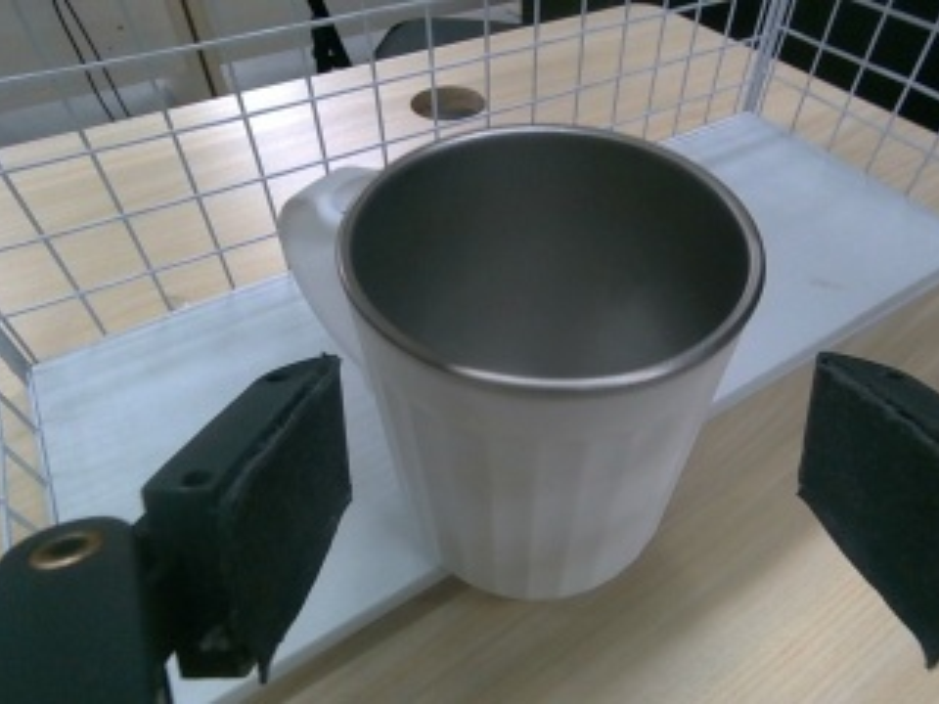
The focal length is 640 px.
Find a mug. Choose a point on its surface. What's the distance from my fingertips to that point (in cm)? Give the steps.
Where the fingertips would meet: pixel (568, 394), depth ~ 11.4 cm
Mug: pixel (529, 271), depth ~ 18.0 cm
Ahead = object depth - fingertip depth = 18.0 - 11.4 = 6.6 cm
Right of the fingertips ~ -0.5 cm
Down from the fingertips ~ -3.0 cm
Distance = sqrt(ahead**2 + right**2 + down**2) = sqrt(6.6**2 + (-0.5)**2 + (-3.0)**2) = 7.3 cm
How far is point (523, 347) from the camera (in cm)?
18.6
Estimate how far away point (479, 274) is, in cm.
17.6
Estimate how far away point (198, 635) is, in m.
0.068
